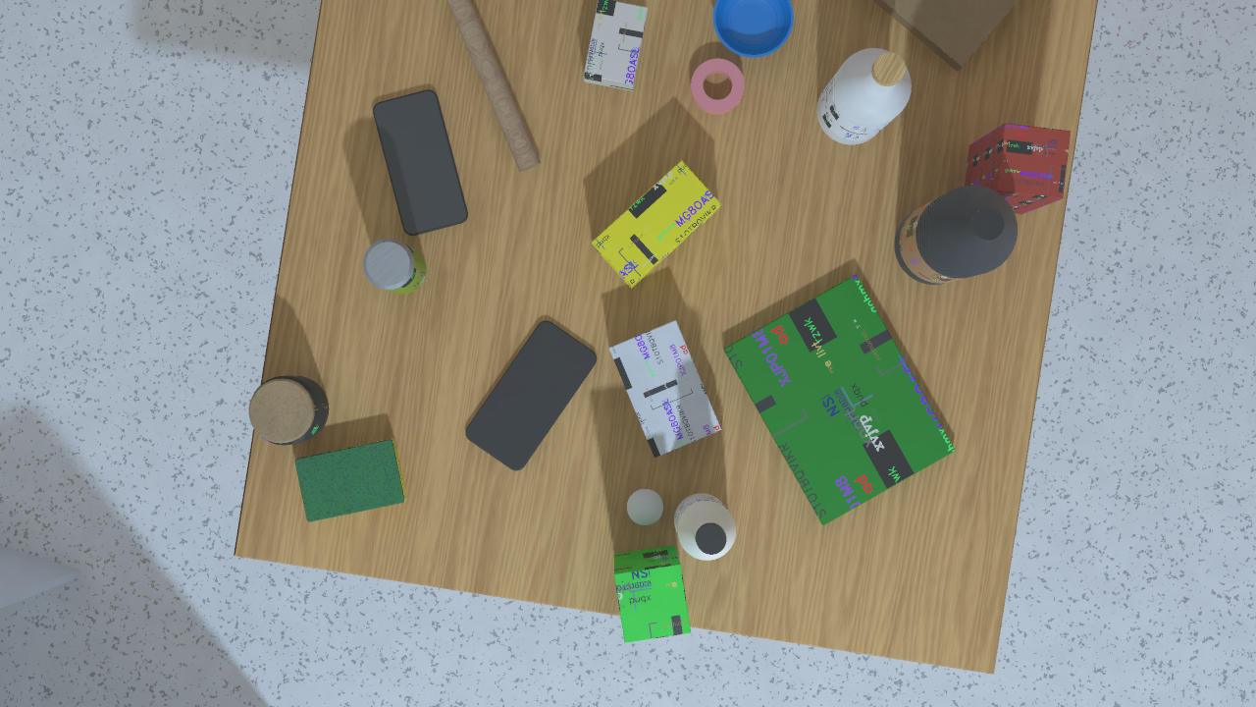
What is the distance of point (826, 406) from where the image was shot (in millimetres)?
2098

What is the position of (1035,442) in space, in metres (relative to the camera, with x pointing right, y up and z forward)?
(0.650, -0.142, 3.069)

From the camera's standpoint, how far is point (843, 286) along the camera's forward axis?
2099 mm

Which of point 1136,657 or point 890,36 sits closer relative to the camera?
point 890,36

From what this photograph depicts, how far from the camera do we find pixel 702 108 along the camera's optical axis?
211.0cm

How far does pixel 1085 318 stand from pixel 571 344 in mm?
1247

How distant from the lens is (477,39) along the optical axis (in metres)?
2.093

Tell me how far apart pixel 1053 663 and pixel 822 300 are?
1.207 meters

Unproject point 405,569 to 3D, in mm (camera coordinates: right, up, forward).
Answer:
(-244, -237, 2115)

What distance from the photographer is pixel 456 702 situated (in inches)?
120.56

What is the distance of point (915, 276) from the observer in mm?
2087

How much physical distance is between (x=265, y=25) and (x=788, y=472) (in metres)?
1.378

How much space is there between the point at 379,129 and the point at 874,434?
0.636 meters

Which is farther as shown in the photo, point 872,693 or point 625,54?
point 872,693

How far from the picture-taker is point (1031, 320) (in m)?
2.120

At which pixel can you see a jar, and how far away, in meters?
[288,409], 2.016 meters

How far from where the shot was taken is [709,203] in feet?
6.716
